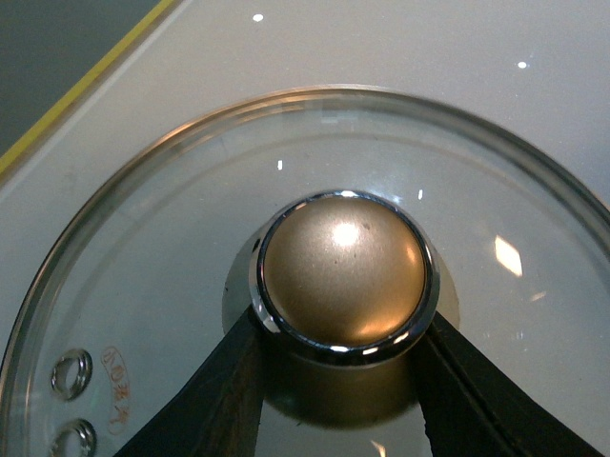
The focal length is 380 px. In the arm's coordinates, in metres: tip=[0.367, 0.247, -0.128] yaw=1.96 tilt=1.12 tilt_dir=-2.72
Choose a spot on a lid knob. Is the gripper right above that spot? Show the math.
Lid knob: at (344, 267)
Going straight down, the gripper lands at: (337, 314)
Offset right in the image ≈ 0.001 m
Offset up in the image ≈ 0.003 m
Image right, in the arm's axes = (cos(yaw), sin(yaw)) = (cos(1.96), sin(1.96)) = (-0.379, 0.925)
Image up, in the arm's axes = (-sin(yaw), cos(yaw)) = (-0.925, -0.379)
Move = offset right × image right + offset up × image up = 0.001 × (-0.379, 0.925) + 0.003 × (-0.925, -0.379) = (-0.003, 0.000) m
New position = tip + move = (0.367, 0.247) + (-0.003, 0.000) = (0.364, 0.247) m
Distance to move = √((-0.003)² + 0.000²) = 0.003 m
Lined up (within 0.02 m)? 0.003 < 0.02, so yes
